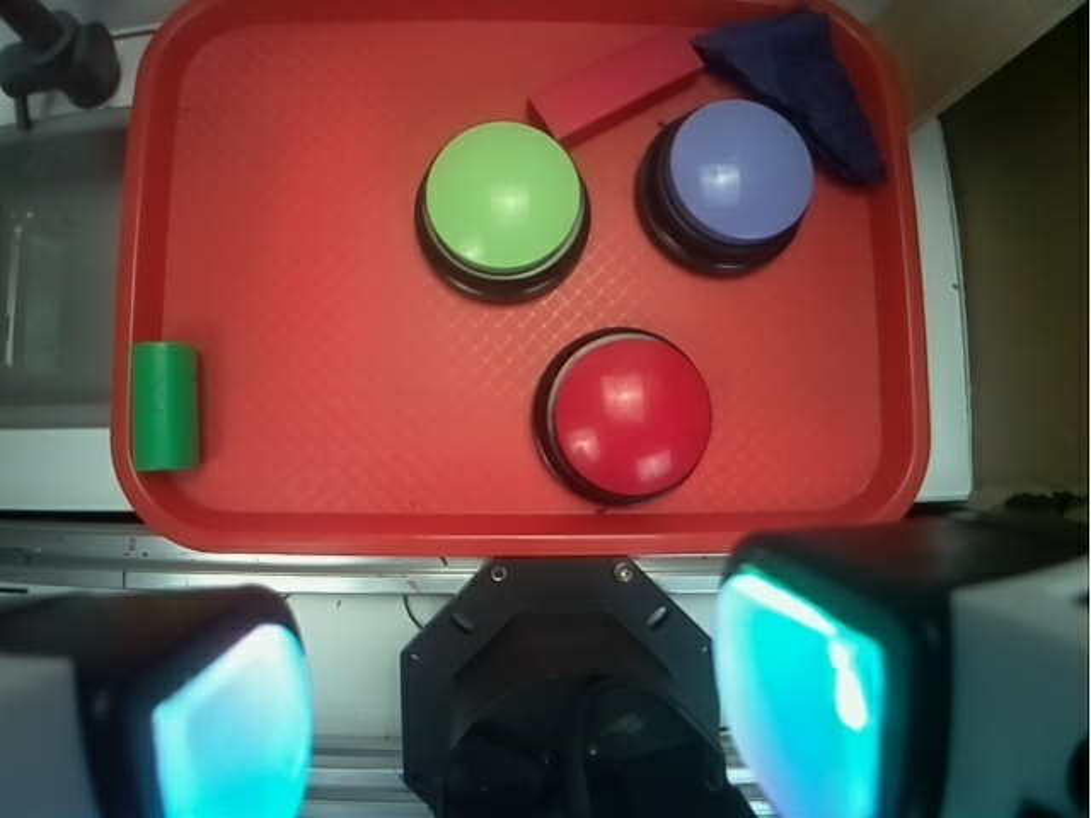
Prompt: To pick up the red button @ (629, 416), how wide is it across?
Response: ~80 mm

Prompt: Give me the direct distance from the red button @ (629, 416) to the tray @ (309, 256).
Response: ~181 mm

